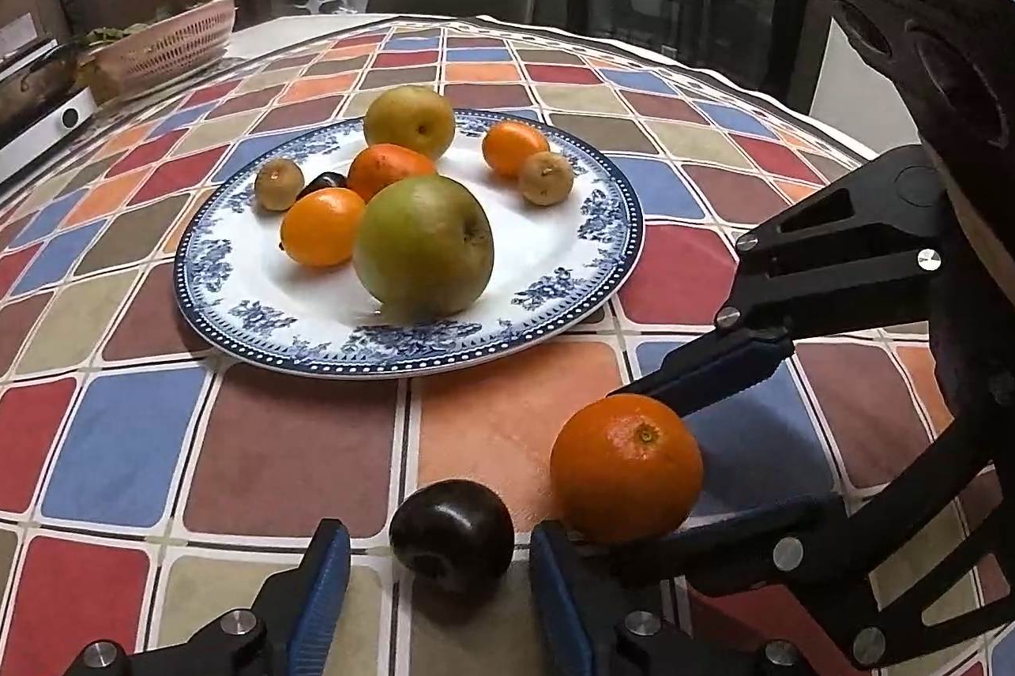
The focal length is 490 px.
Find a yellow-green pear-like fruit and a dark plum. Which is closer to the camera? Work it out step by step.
Yellow-green pear-like fruit: at (410, 121), depth ~ 21.1 cm
Dark plum: at (451, 538), depth ~ 10.6 cm
Comparison: 10.6 < 21.1
Answer: dark plum
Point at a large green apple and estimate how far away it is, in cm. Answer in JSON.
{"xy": [422, 249], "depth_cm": 14.2}
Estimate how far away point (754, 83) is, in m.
0.881
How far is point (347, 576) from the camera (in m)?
0.118
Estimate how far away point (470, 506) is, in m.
0.110
